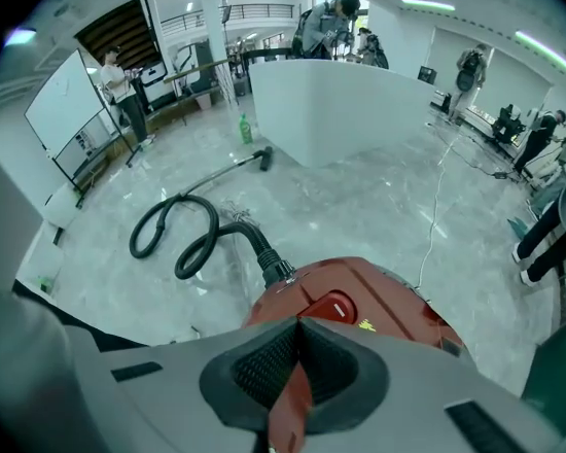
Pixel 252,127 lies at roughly 150.9cm from the camera.
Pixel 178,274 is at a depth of 55.0cm.
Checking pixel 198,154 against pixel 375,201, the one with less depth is pixel 375,201.
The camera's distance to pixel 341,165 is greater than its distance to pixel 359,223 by 26.8cm.
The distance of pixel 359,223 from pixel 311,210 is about 24.3cm.
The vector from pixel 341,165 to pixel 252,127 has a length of 109.6cm.
